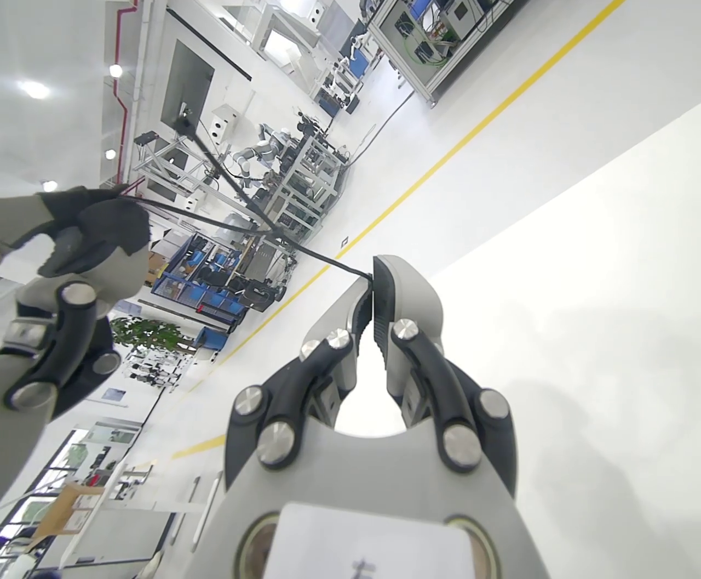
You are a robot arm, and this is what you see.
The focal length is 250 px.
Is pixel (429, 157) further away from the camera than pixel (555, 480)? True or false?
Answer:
true
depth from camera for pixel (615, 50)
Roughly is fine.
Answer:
114 centimetres
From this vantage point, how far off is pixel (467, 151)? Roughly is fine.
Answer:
170 centimetres
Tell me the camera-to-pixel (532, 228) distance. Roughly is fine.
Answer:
26 centimetres
